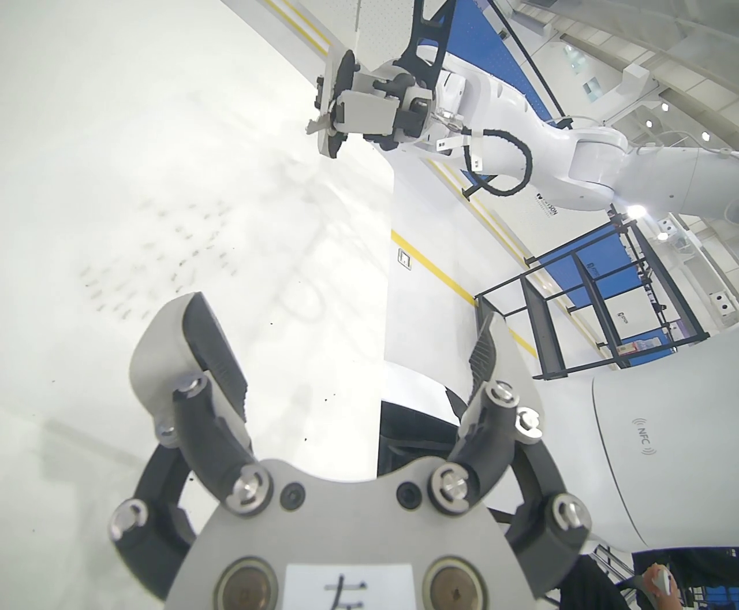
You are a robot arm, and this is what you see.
Q1. Pixel 191,237 is how far from the camera in cm?
A1. 23.5 cm

Q2. Pixel 176,118 is how far from the camera in cm?
A2. 26.8 cm

Q3. Pixel 560,110 is how far from the camera in cm?
A3. 236.2 cm

Q4. Pixel 73,114 is how far from the camera in cm?
A4. 20.1 cm

Q5. Pixel 359,378 is how far from the camera in cm?
A5. 31.3 cm

